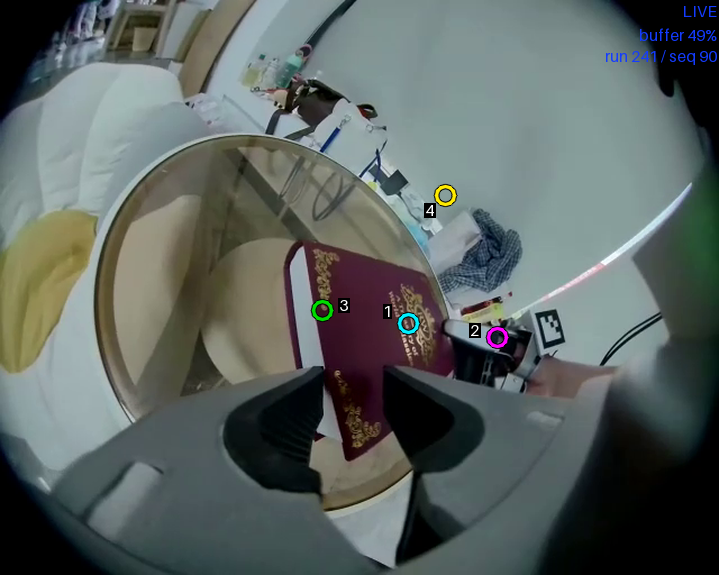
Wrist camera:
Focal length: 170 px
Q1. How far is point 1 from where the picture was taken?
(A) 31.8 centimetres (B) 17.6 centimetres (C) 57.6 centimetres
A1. (B)

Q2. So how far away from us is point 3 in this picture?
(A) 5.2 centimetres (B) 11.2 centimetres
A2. (B)

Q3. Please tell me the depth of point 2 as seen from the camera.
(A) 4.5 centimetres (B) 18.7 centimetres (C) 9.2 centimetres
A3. (B)

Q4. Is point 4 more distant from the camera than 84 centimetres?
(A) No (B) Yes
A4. (A)

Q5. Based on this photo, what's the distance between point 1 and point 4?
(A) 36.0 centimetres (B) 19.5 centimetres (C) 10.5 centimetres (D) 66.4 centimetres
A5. (D)

